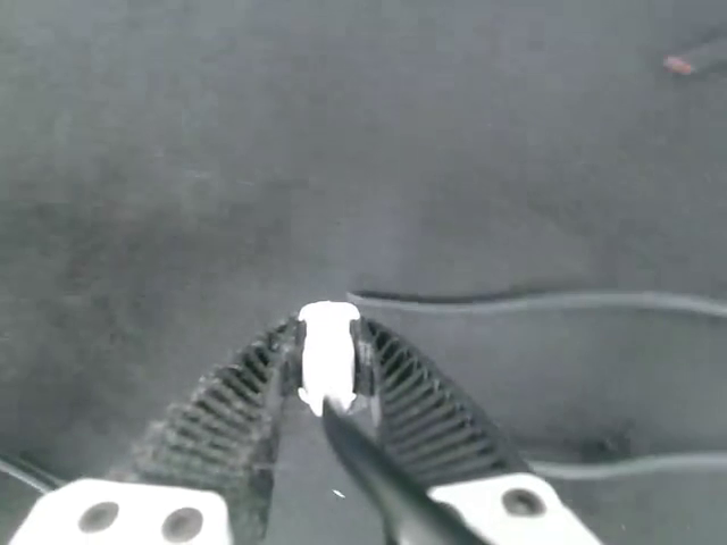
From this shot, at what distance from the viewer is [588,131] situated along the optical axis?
0.170m

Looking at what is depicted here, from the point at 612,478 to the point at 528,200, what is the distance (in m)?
0.118

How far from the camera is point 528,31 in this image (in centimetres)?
16.1

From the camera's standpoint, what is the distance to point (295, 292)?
180mm

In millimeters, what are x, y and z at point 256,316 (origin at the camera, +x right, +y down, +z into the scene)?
(-35, 18, 181)

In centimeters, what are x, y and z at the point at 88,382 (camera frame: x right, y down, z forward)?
(-9.6, 4.2, 18.5)

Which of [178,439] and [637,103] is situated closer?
[178,439]

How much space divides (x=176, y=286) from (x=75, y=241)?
1.39 inches

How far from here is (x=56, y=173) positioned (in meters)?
0.166

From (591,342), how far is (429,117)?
0.330 feet

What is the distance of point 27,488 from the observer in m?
0.195

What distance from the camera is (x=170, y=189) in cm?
16.9

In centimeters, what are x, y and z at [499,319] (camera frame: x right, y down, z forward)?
(5.1, 2.0, 18.5)

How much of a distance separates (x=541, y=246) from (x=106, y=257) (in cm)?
14.8

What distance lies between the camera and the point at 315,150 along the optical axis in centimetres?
16.8

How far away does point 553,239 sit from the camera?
179 millimetres

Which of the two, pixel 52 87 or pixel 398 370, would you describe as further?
pixel 52 87

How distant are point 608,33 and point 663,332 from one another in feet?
0.349

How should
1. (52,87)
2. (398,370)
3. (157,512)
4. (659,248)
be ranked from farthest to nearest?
(659,248) → (52,87) → (398,370) → (157,512)

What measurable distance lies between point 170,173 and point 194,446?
0.107 metres

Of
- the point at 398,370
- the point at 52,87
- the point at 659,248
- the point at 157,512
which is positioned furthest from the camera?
the point at 659,248

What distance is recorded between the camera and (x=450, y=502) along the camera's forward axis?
7.4 cm

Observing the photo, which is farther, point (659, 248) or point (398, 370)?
point (659, 248)
